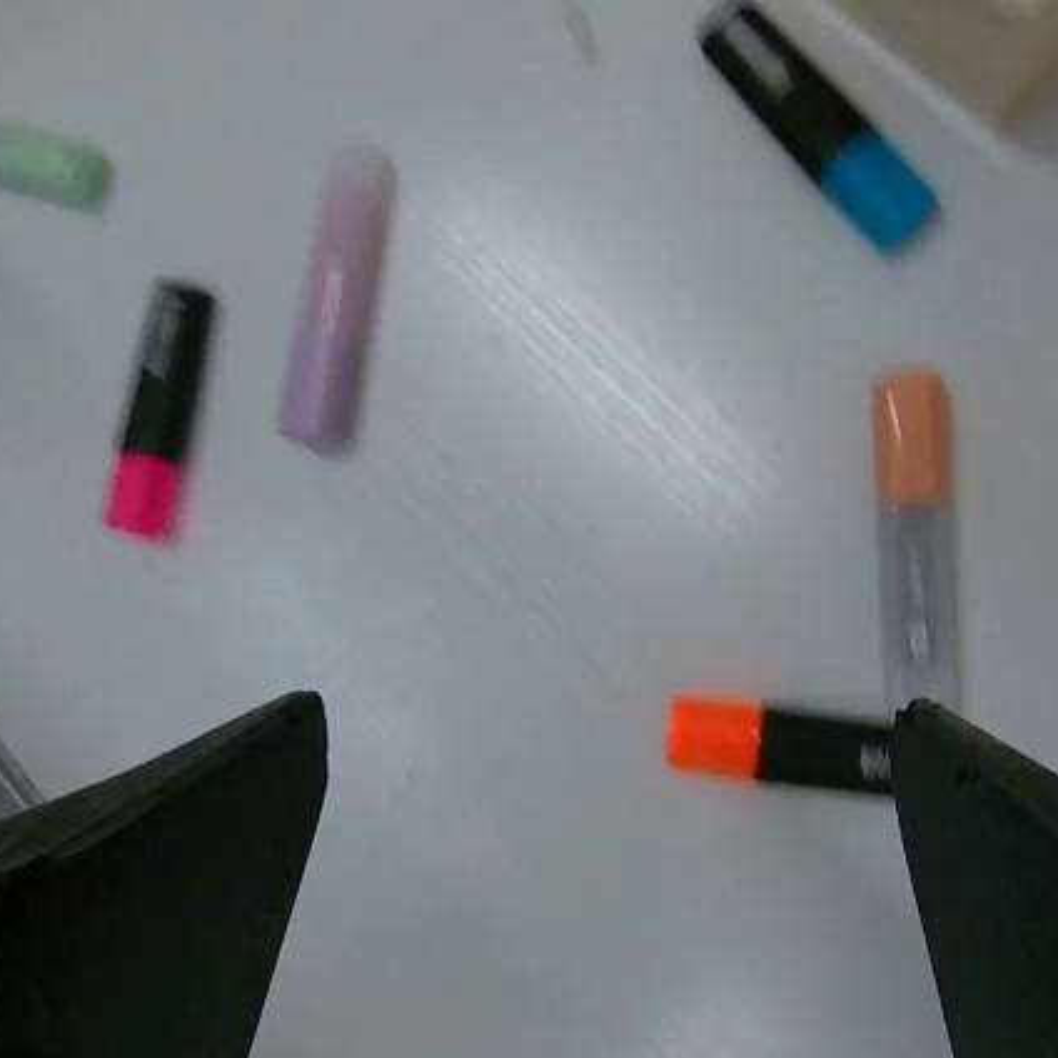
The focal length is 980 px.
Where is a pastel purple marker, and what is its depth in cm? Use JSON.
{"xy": [358, 188], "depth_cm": 39.0}
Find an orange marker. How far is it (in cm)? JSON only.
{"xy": [912, 400], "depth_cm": 32.6}
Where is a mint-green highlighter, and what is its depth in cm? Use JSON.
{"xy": [53, 168], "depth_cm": 41.3}
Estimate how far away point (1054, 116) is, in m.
0.329
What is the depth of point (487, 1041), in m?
0.371
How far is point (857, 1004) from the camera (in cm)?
33.9
